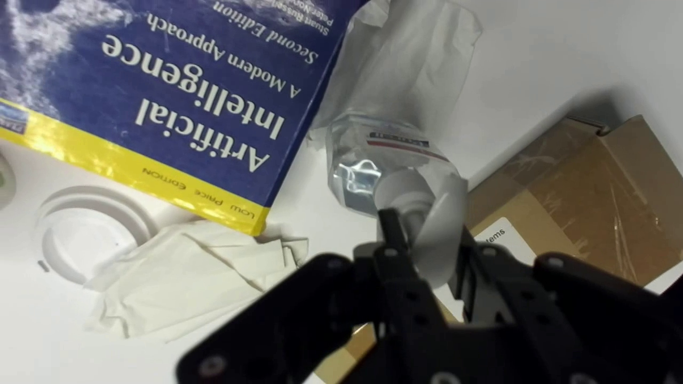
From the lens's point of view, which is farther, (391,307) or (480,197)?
(480,197)

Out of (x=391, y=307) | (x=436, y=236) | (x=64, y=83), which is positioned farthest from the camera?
(x=64, y=83)

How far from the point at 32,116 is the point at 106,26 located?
0.071m

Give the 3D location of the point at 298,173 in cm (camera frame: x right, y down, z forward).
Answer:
(-3.8, -1.6, 31.1)

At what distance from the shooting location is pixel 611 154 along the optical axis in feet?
0.891

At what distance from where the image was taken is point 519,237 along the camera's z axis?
287 millimetres

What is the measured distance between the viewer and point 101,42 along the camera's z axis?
8.82 inches

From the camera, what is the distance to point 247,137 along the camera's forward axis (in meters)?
0.252

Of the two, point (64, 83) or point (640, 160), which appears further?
point (640, 160)

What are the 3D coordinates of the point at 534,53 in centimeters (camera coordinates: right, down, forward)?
(14.0, -10.4, 29.0)

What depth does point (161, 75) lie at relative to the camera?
0.766ft

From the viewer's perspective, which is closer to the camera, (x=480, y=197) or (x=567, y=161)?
(x=567, y=161)

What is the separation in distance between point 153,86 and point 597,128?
0.296m

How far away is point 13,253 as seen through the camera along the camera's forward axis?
318 millimetres

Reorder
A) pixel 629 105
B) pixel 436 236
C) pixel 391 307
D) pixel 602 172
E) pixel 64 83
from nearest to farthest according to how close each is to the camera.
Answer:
pixel 391 307
pixel 436 236
pixel 64 83
pixel 602 172
pixel 629 105

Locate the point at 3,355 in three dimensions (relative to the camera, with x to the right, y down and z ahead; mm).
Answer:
(-309, 147, 355)

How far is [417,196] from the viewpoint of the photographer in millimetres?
166

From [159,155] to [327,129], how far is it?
11.2 cm

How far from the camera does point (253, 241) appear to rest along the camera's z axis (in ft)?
1.014

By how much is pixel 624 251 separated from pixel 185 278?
1.110 feet

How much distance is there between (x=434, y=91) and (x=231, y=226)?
0.585 ft

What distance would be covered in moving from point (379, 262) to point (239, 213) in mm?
169

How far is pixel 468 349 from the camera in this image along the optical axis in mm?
86
